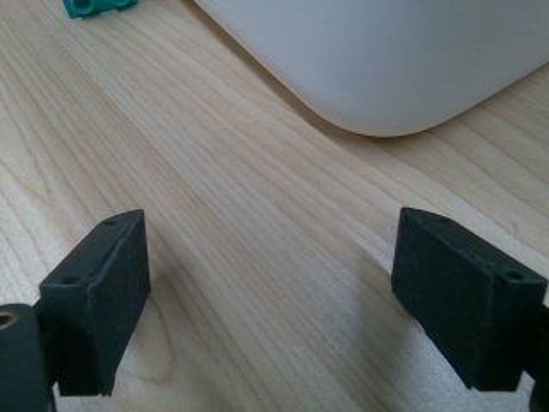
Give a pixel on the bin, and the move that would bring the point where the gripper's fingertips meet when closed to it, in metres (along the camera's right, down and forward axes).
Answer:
(407, 59), offset (0.038, -0.046, -0.008)

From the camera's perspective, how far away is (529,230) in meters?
0.122

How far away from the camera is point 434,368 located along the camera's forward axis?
0.324ft

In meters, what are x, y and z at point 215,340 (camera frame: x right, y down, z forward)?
(-0.016, 0.035, 0.097)

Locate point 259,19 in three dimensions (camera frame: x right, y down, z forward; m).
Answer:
(-0.005, -0.064, 0.127)

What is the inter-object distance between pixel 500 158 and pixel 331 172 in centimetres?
5.9

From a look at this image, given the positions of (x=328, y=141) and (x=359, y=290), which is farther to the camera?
(x=328, y=141)

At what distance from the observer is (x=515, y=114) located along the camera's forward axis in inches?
5.80

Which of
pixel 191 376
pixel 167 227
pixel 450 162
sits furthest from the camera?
pixel 450 162

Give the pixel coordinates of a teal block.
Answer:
(95, 6)

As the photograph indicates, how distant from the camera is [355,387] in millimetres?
95

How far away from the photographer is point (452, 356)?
0.073 meters

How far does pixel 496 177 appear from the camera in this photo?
13.2 centimetres

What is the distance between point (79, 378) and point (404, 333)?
80 mm

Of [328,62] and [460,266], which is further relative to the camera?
[328,62]

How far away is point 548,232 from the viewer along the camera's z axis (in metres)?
0.122

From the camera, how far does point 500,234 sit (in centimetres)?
12.1

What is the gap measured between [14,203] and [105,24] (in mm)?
94

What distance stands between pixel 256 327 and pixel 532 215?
9.4 cm
